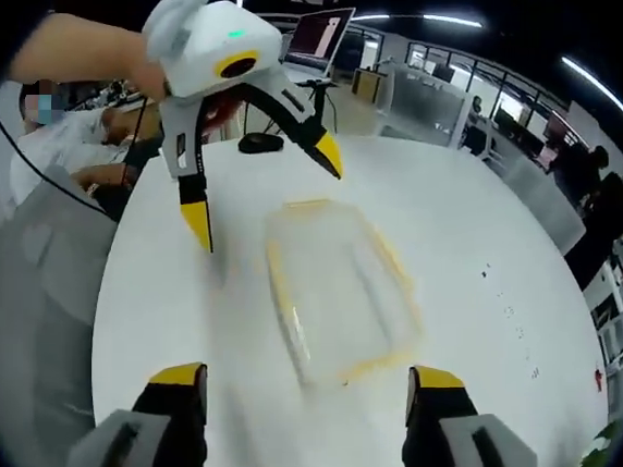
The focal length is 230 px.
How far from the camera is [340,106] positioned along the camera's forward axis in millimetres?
3540

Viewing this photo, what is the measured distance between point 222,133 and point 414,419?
203.9cm

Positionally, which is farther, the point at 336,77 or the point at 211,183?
the point at 336,77

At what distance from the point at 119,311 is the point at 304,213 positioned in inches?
11.80

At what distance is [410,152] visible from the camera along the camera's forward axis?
60.0 centimetres

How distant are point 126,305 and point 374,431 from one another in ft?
1.03

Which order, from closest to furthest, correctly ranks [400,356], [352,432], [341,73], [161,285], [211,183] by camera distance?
1. [352,432]
2. [400,356]
3. [161,285]
4. [211,183]
5. [341,73]

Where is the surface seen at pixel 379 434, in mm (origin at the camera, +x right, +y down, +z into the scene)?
(69, 190, 149)

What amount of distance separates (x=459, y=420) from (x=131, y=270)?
35.7 cm

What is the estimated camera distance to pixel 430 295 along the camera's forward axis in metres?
0.27

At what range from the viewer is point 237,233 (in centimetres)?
30.8

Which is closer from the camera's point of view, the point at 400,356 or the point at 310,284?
the point at 400,356

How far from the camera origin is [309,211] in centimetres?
35.5

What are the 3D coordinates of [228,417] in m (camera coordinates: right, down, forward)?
(-0.076, 0.167, 0.149)

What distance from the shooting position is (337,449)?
13.8cm

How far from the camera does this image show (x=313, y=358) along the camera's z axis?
0.20 metres

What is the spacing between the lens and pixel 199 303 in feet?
0.75

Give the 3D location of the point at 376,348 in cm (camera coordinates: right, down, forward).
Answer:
(7.1, 12.2, 21.6)

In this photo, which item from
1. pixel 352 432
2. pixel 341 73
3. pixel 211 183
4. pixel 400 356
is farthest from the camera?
pixel 341 73

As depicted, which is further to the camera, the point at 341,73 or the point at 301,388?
the point at 341,73

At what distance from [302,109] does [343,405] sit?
0.28 m

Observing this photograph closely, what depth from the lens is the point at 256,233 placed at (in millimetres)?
312

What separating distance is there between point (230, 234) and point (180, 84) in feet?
0.74
